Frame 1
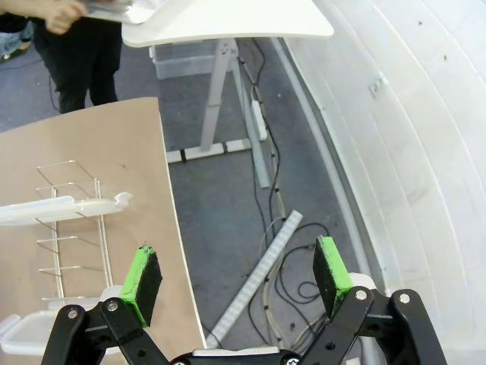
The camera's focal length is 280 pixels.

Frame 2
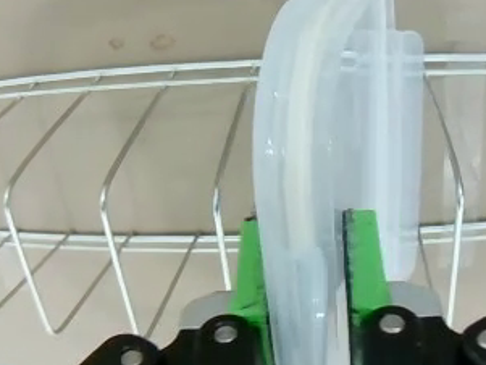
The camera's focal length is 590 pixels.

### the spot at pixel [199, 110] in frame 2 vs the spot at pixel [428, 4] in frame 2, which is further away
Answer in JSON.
{"value": "spot at pixel [199, 110] in frame 2"}

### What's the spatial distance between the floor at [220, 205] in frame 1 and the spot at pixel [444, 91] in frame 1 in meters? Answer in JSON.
{"value_m": 1.32}

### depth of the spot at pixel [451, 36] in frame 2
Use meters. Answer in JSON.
{"value_m": 0.23}

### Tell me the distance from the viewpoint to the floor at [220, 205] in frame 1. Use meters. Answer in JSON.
{"value_m": 1.60}

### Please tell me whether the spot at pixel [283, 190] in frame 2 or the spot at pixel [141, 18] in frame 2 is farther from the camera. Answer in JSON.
{"value": "spot at pixel [141, 18] in frame 2"}

